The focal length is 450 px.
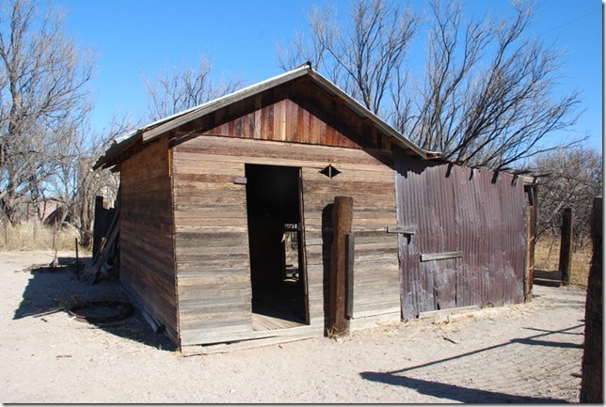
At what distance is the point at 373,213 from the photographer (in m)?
7.90

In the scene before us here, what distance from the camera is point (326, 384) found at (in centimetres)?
532

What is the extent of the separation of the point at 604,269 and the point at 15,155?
23329mm

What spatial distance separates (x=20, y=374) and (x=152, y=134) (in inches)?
134

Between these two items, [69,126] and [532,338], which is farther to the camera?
[69,126]

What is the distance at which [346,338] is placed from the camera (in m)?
7.18

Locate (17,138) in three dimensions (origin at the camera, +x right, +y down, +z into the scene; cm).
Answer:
(-1278, -291, 2008)

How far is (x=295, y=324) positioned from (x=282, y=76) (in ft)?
12.9

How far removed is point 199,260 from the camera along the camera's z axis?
635 cm

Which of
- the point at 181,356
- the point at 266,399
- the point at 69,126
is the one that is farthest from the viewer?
the point at 69,126

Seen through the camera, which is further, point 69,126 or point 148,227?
point 69,126

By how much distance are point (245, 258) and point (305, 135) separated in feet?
7.33

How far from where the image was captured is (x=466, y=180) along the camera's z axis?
9094 millimetres

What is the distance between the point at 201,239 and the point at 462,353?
13.6 feet

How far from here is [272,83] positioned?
6789 millimetres

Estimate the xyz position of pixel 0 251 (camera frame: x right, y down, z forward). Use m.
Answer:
(-11.94, 1.89, 17.70)

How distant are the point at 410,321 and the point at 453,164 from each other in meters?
3.18

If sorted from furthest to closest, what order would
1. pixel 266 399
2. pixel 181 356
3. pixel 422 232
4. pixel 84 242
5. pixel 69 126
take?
pixel 69 126 > pixel 84 242 > pixel 422 232 > pixel 181 356 > pixel 266 399

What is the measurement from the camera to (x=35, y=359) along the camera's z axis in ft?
20.1

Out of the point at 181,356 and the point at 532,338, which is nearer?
the point at 181,356

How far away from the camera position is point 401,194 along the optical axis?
8.25m

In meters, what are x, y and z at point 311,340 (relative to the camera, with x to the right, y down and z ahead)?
(0.14, 2.16, 7.04)

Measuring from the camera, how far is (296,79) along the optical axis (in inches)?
285
